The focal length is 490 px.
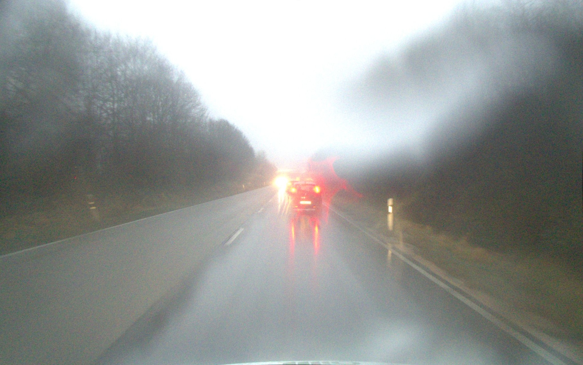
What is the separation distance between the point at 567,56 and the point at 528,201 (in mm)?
6608

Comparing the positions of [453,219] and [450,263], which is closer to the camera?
[450,263]

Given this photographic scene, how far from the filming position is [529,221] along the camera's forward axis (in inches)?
579

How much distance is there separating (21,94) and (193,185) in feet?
97.8

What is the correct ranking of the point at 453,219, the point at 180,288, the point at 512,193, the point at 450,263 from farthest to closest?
the point at 453,219
the point at 512,193
the point at 450,263
the point at 180,288

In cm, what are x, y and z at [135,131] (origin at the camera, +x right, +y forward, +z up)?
(-1105, 3379, 317)

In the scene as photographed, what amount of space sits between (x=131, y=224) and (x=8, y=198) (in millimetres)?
4133

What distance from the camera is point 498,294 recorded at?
6.85m

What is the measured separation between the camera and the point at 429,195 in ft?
84.3

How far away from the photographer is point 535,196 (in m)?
15.2

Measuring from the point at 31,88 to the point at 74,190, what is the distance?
544 centimetres

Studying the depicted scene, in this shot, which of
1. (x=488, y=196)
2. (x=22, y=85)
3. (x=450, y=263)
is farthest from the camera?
(x=488, y=196)

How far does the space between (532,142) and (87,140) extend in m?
19.5

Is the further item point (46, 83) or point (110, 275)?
point (46, 83)

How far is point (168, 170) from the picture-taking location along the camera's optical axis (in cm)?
3882

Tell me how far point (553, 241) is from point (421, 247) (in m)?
4.64

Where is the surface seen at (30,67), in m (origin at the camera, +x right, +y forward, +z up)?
(-9.75, 17.98, 3.92)

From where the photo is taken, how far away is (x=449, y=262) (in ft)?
30.8

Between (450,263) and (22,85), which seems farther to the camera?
(22,85)

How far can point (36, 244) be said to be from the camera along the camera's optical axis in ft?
34.5

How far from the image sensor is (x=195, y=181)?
47752 mm

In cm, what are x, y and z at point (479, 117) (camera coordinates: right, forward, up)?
(776, 2071, 248)

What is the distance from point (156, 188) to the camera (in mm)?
33882
